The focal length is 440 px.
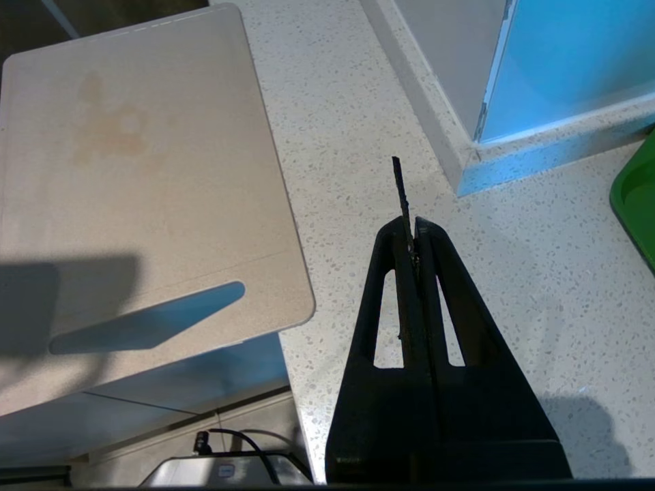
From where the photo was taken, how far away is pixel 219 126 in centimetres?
42.4

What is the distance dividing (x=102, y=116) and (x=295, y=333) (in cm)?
29.2

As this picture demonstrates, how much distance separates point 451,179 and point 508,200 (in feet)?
0.17

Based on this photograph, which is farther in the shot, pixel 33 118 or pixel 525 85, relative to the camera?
pixel 33 118

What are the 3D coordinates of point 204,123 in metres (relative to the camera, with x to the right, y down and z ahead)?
(-0.116, -0.116, 0.428)

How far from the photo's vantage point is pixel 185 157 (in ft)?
1.35

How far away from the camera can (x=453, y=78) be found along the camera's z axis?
332 millimetres

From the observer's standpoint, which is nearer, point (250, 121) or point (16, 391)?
point (16, 391)

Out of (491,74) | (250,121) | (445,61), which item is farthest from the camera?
(250,121)

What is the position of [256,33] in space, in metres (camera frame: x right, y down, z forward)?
(-0.078, -0.237, 0.498)

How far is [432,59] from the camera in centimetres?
36.1

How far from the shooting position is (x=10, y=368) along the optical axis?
343mm

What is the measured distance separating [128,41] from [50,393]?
14.08 inches

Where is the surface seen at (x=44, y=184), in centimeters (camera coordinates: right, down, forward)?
(-25.2, -5.4, 41.4)

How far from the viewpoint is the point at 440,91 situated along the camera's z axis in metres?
0.36

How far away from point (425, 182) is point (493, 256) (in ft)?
0.29

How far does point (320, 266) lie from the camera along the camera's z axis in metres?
0.35

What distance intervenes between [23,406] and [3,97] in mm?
315

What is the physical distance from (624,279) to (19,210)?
19.96 inches

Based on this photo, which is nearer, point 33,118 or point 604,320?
point 604,320

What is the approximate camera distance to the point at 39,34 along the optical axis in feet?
2.30

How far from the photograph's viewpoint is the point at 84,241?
15.16 inches

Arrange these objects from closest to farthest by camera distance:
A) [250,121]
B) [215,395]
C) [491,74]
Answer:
[491,74], [250,121], [215,395]
